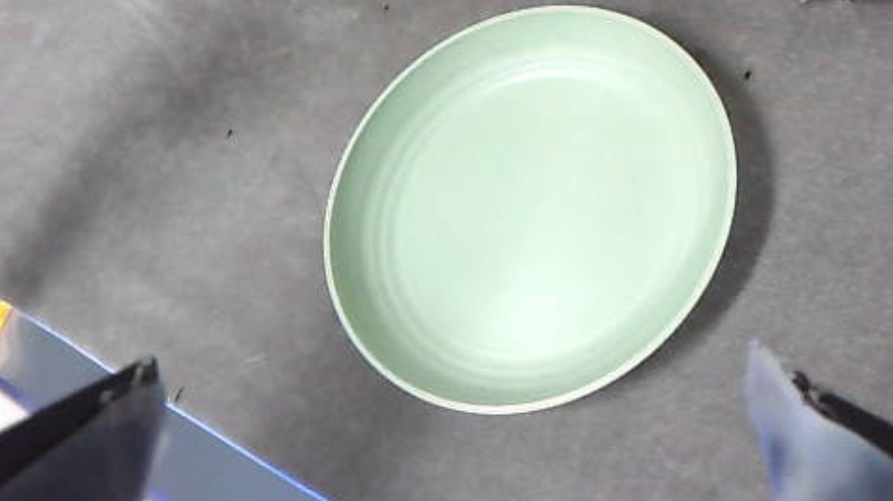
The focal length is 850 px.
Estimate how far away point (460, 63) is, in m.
0.427
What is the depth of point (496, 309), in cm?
38.6
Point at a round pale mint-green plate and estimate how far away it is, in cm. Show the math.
Position in the image: (532, 200)
Opposite edges: (374, 365), (686, 53)
Size in pixels = √((686 - 374)² + (365 - 53)²) = 441 px
Actual size ≈ 19.5 cm
Distance = focal length · actual size / size in pixels = 850 · 19.5 / 441 = 37.6 cm
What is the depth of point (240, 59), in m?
0.530
